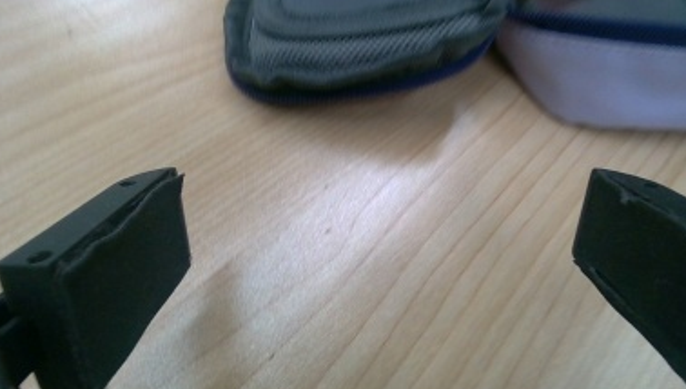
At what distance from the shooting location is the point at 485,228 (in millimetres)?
129

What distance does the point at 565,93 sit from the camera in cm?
14.2

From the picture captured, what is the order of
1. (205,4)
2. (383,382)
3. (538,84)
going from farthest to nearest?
(205,4)
(538,84)
(383,382)

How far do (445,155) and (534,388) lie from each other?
7.8 centimetres

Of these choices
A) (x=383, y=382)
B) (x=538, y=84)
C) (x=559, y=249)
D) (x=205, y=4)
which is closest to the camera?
(x=383, y=382)

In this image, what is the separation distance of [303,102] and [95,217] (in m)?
0.084

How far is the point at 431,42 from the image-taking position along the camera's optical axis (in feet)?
0.400

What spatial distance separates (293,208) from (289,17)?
0.227 feet

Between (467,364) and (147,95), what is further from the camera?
(147,95)

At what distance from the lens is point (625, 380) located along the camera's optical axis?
110mm

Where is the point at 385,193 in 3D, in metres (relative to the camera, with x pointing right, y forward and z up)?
(0.015, 0.133, 0.000)

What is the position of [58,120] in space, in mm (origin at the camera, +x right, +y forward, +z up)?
(-99, 138, 26)

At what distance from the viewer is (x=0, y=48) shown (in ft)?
0.496

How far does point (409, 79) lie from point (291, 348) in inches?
3.54

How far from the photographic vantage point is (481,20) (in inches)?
4.80

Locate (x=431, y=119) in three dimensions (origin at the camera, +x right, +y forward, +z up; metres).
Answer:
(0.034, 0.149, 0.029)

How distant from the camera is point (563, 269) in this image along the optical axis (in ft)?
0.408

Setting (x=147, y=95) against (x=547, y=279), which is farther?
(x=147, y=95)

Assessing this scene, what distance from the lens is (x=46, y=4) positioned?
0.536ft

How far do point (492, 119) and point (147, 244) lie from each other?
128 mm

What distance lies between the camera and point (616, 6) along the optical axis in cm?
17.5

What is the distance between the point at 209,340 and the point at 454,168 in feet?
0.316

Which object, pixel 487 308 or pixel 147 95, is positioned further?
pixel 147 95
